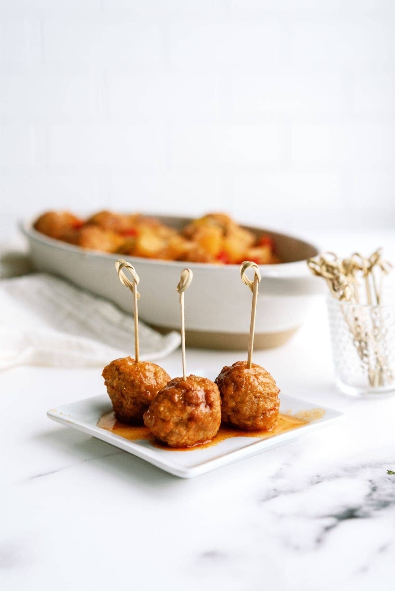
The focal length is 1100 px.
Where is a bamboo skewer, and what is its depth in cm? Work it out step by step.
Position in the image: (180, 290)
Opposite edges: (184, 269), (184, 379)
Apparent span = 379 - 269 = 110 px
Real span ≈ 6.8 cm
Depth = focal length × real span / apparent span = 1100 × 6.8 / 110 = 68.0 cm
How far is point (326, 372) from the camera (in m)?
0.911
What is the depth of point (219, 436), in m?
0.701
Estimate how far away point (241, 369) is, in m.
0.714
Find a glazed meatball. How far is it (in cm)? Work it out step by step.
Position in the image: (185, 412)
Opposite edges: (152, 433), (218, 390)
Apparent span = √((218 - 152)² + (433 - 390)²) = 79 px
Real span ≈ 4.8 cm
Depth = focal length × real span / apparent span = 1100 × 4.8 / 79 = 66.8 cm
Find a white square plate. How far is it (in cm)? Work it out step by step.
Position in the image: (188, 458)
Opposite edges: (46, 413), (342, 415)
Apparent span = √((342 - 46)² + (415 - 413)²) = 296 px
Real span ≈ 18.4 cm
Depth = focal length × real span / apparent span = 1100 × 18.4 / 296 = 68.4 cm
